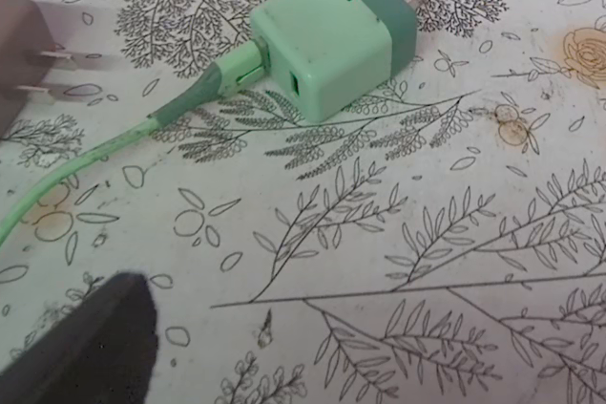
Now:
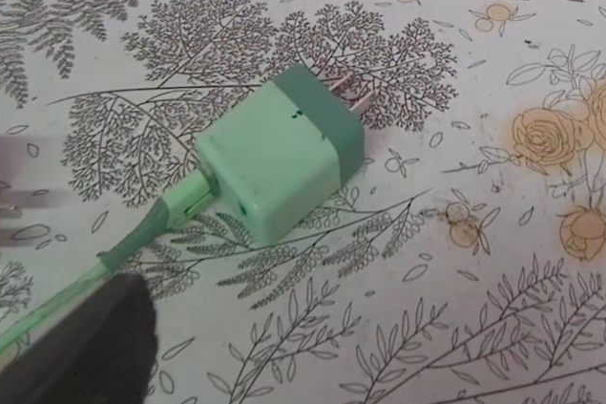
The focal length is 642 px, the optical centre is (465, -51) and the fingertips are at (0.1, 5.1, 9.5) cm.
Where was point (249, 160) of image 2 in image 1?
[303, 33]
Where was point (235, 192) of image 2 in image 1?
[288, 63]
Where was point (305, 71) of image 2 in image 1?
out of view
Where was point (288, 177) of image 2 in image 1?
[343, 52]
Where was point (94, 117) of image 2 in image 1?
out of view
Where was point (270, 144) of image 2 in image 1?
[325, 21]
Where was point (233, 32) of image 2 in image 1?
out of view
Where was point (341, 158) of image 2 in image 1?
[394, 42]
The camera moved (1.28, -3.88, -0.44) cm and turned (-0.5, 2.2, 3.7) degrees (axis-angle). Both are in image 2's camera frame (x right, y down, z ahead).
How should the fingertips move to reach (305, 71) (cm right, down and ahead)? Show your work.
In image 1: out of view, so can't triangulate
Estimated depth ≈ 24.9 cm
Right of the camera ≈ -6.2 cm
Down from the camera ≈ 4.4 cm
From the fingertips = (right, down, depth) - fingertips = (-6.2, 4.4, 24.9) - (0.1, 5.1, 9.5) = (-6.3, -0.7, 15.4) cm
Between the fingers? no
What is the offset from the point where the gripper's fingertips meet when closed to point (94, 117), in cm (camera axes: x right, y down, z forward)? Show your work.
In image 1: out of view, so can't triangulate
Estimated depth ≈ 25.3 cm
Right of the camera ≈ -14.6 cm
Down from the camera ≈ 6.2 cm
From the fingertips = (right, down, depth) - fingertips = (-14.6, 6.2, 25.3) - (0.1, 5.1, 9.5) = (-14.7, 1.1, 15.8) cm
Between the fingers? no
